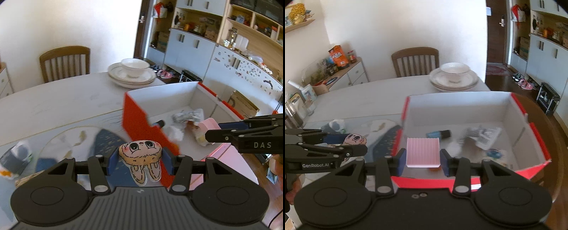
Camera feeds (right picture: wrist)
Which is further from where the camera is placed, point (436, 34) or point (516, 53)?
point (516, 53)

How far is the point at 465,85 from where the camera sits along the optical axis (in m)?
0.461

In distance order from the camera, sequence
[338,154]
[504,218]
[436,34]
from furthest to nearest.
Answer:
[436,34] → [338,154] → [504,218]

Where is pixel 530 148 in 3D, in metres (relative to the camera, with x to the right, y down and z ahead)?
(0.223, 0.058, 0.203)

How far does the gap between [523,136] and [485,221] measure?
0.946 ft

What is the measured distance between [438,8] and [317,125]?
1.237 metres

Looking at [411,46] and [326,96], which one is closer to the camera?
[326,96]

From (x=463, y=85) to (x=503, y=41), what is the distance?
9.420 feet

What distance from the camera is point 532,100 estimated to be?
1.536 metres

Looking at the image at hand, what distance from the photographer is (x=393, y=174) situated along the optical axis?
9.5 cm

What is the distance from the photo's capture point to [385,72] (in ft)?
4.283

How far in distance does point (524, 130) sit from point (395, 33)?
125.0 centimetres

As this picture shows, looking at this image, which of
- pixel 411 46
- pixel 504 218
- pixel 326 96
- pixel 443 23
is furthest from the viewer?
pixel 411 46

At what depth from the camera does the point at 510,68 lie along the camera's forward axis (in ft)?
7.733

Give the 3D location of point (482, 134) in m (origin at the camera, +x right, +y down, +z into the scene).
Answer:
(0.132, 0.029, 0.274)

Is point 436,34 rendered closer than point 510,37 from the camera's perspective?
Yes

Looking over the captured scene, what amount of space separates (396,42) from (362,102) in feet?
2.788

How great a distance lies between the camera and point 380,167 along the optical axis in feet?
0.259

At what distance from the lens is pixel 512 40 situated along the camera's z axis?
194.1 centimetres

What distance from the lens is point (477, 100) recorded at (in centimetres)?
32.0

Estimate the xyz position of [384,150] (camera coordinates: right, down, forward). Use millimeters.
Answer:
(-110, 82, 349)

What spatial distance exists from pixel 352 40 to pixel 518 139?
5.007 ft

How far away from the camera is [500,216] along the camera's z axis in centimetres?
3.4
